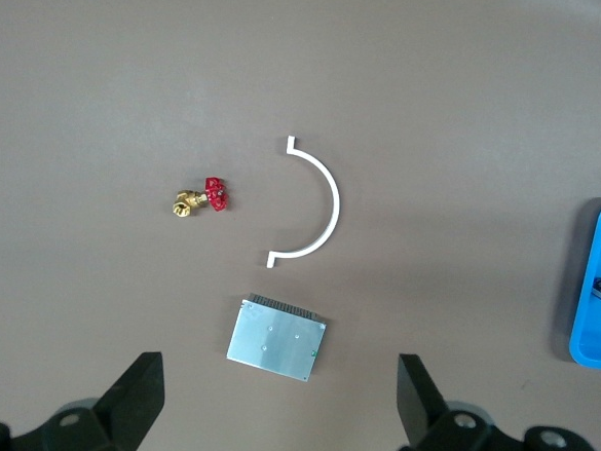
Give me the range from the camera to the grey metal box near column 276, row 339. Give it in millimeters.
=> 602mm
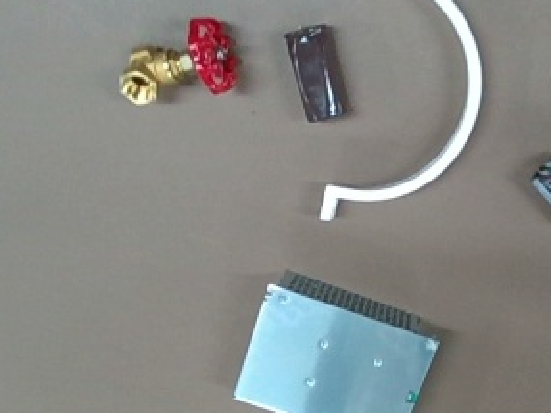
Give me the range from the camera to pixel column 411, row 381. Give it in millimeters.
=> 535mm
